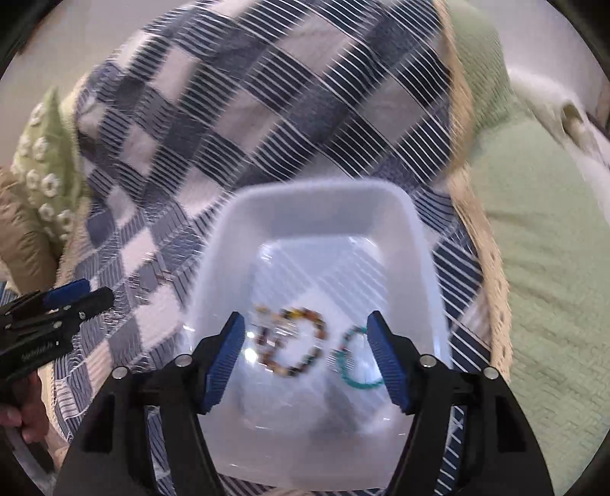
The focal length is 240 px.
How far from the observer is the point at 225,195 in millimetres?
365

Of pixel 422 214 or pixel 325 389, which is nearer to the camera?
pixel 325 389

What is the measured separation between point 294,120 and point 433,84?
20.4 cm

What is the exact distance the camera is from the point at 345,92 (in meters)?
0.248

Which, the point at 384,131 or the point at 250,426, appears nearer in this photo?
the point at 250,426

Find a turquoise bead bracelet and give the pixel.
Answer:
(353, 368)

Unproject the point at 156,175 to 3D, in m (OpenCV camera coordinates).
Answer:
(-0.263, -0.140, 0.346)

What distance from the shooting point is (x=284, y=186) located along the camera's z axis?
0.261 m

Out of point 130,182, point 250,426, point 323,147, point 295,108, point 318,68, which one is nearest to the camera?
point 250,426

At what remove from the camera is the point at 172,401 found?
0.054 m

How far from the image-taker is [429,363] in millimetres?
70

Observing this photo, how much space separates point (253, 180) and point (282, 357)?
25.8 centimetres

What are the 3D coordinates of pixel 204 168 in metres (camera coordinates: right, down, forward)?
(-0.160, -0.138, 0.339)

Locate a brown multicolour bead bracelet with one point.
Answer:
(301, 343)

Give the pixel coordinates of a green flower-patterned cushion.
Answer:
(46, 164)

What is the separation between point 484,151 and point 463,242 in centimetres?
15.3

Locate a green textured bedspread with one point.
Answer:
[541, 248]

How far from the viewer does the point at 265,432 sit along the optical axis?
0.180 meters

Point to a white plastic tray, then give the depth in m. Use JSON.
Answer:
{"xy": [317, 214], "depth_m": 0.276}

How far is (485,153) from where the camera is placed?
23.8cm

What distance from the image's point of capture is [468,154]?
0.248 m

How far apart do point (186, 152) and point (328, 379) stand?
0.373 m
